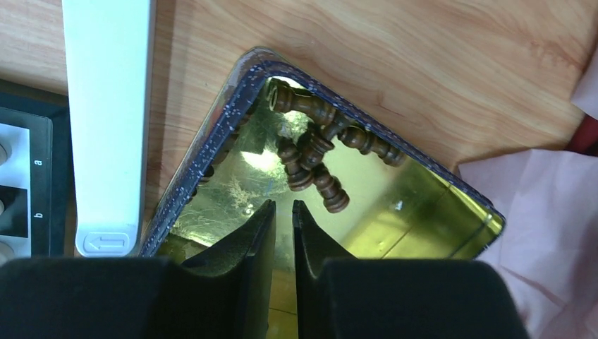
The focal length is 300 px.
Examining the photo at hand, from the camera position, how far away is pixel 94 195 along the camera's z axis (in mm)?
150

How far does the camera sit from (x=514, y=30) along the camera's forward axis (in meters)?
0.174

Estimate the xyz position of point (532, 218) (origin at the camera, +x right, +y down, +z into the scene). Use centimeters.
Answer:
(18.2, 3.9, 23.1)

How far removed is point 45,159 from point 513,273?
1.112 ft

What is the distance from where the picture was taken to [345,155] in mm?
191

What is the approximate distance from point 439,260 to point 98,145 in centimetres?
15.1

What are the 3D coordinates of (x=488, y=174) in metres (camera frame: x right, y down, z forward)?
(0.134, 0.004, 0.210)

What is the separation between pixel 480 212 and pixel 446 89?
0.261 feet

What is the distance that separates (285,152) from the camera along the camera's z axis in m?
0.168

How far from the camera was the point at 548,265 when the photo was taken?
24.9 centimetres

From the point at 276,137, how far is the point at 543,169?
0.200m

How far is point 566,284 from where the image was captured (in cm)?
25.5

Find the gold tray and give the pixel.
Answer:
(423, 212)

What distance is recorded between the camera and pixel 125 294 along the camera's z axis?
0.102 ft

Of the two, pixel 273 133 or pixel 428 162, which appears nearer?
pixel 428 162

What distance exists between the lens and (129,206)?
6.19 inches

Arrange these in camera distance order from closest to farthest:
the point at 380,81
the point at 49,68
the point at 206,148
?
the point at 206,148 < the point at 49,68 < the point at 380,81

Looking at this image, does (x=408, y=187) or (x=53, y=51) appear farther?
(x=408, y=187)
